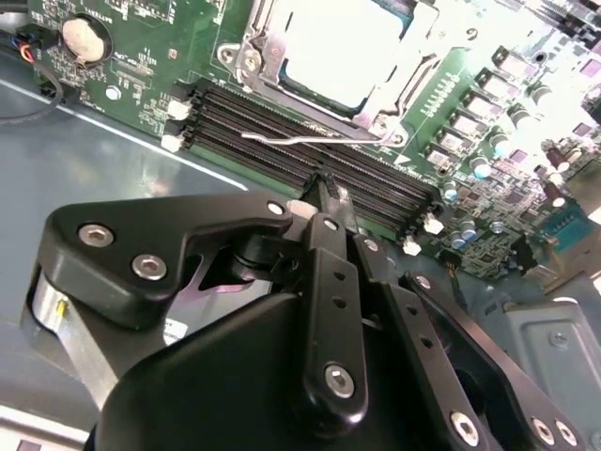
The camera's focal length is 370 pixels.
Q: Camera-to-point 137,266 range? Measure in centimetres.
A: 7.2
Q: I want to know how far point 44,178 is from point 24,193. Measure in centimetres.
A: 1.2
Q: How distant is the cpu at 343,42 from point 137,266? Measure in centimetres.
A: 13.3
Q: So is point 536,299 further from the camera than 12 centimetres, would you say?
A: Yes
